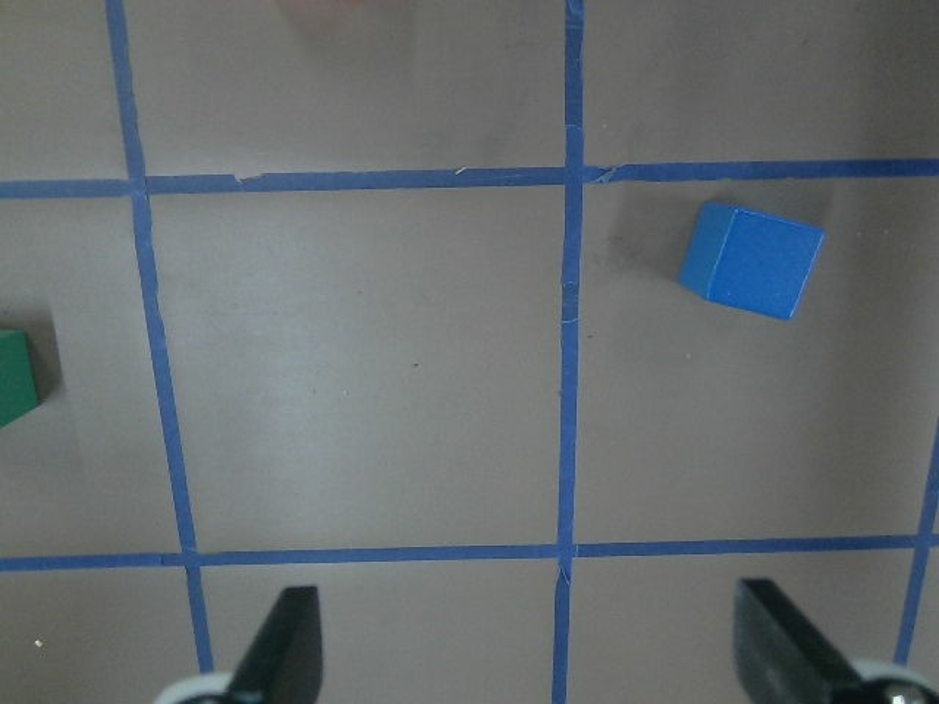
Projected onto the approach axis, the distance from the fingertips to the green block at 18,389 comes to 23.8 cm.
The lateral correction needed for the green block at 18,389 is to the left.
